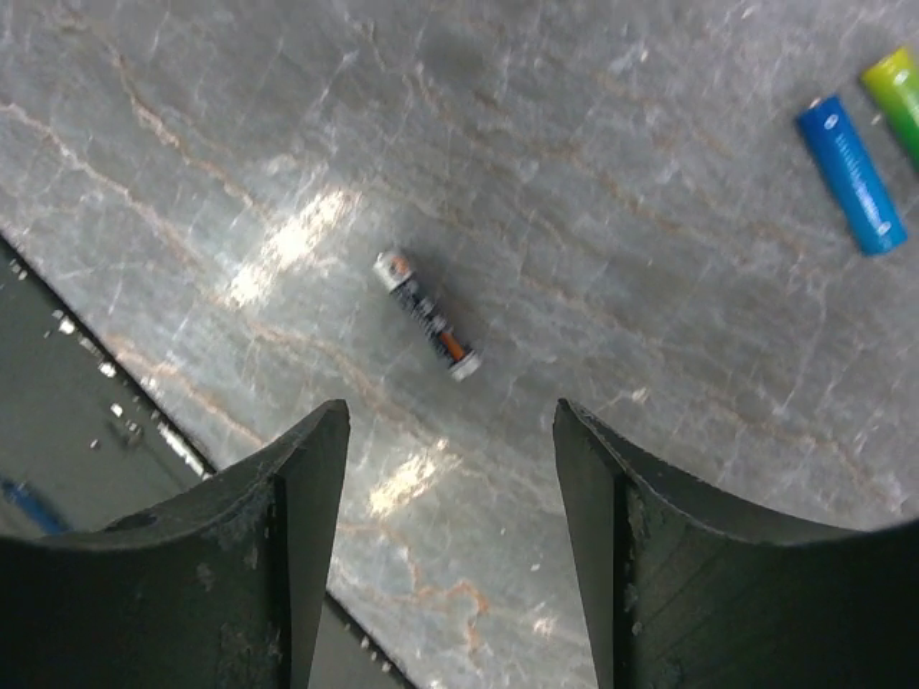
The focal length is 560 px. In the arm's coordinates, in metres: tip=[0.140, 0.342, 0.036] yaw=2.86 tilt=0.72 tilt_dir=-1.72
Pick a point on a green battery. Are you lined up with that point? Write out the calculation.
Green battery: at (892, 82)
Where the gripper would land if it went straight down: (457, 390)
Error right in the image ≈ 0.109 m
Error up in the image ≈ 0.084 m
Image right, in the arm's axes = (cos(yaw), sin(yaw)) = (cos(2.86), sin(2.86)) = (-0.961, 0.278)
Image up, in the arm's axes = (-sin(yaw), cos(yaw)) = (-0.278, -0.961)
Move = error right · image right + error up · image up = 0.109 · (-0.961, 0.278) + 0.084 · (-0.278, -0.961) = (-0.128, -0.050) m
New position = tip + move = (0.140, 0.342) + (-0.128, -0.050) = (0.012, 0.292) m
Length of the move = √((-0.128)² + (-0.050)²) = 0.137 m
Lined up (within 0.02 m)? 0.137 ≥ 0.02, so no
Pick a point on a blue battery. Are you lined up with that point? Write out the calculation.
Blue battery: at (837, 150)
Where the gripper would land if it went straight down: (457, 390)
Error right in the image ≈ 0.099 m
Error up in the image ≈ 0.068 m
Image right, in the arm's axes = (cos(yaw), sin(yaw)) = (cos(2.86), sin(2.86)) = (-0.961, 0.278)
Image up, in the arm's axes = (-sin(yaw), cos(yaw)) = (-0.278, -0.961)
Move = error right · image right + error up · image up = 0.099 · (-0.961, 0.278) + 0.068 · (-0.278, -0.961) = (-0.114, -0.038) m
New position = tip + move = (0.140, 0.342) + (-0.114, -0.038) = (0.026, 0.304) m
Length of the move = √((-0.114)² + (-0.038)²) = 0.120 m
Lined up (within 0.02 m)? 0.120 ≥ 0.02, so no
